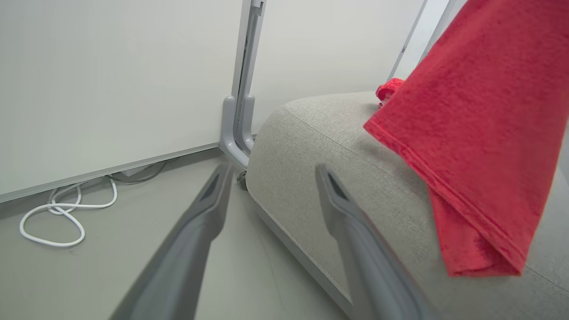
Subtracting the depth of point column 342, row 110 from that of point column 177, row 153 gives 9.2 inches.
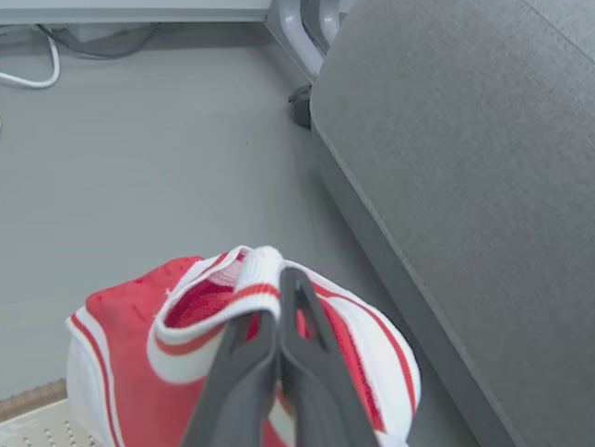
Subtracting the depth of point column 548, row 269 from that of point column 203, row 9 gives 13.8 inches.
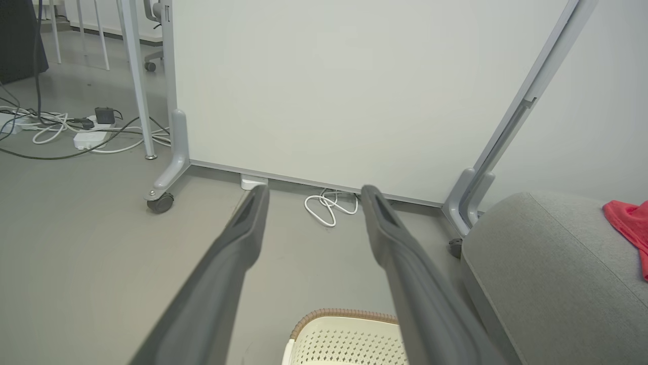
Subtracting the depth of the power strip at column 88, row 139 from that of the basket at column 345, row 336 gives -18.1 inches.
